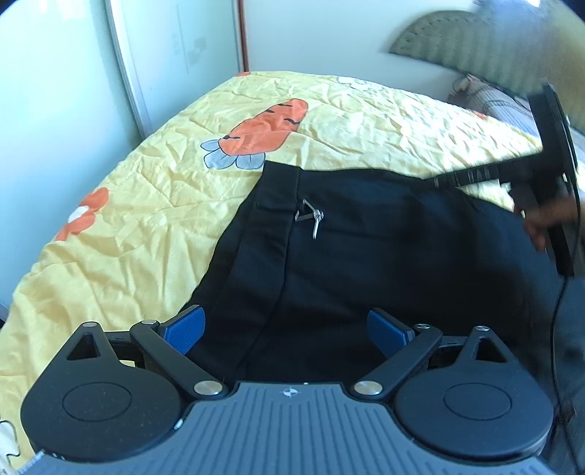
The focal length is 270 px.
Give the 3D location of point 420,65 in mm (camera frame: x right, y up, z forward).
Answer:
(632, 861, 988)

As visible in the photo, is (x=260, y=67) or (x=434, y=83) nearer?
(x=434, y=83)

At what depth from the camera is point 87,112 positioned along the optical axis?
21.04 inches

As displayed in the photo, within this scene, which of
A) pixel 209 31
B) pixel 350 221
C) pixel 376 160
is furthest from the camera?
pixel 209 31

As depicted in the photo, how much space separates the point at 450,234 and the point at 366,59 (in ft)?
4.027

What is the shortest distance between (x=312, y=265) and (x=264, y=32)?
1.406 metres

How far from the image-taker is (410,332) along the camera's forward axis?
95mm

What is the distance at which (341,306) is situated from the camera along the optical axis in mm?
223

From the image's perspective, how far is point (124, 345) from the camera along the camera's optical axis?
8.2cm

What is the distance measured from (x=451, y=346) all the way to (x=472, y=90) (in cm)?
128.7

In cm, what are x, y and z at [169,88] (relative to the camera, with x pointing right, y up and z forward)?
(-41.6, 54.6, 77.7)

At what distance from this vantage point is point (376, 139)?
0.407 m

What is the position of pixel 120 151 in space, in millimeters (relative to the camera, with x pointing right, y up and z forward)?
(-514, 283, 682)

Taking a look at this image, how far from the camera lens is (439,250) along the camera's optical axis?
0.248 meters

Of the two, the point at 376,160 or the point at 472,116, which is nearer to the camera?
the point at 376,160

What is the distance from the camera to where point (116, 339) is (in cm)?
8.3

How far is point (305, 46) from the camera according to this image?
1.113m

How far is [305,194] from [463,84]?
1.180 m

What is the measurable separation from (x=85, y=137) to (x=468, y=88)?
4.806 feet

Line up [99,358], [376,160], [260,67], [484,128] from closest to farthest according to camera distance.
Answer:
[99,358], [376,160], [484,128], [260,67]

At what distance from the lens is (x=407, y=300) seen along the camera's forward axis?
0.220m

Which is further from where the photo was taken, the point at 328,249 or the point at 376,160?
the point at 376,160

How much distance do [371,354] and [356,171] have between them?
0.233m
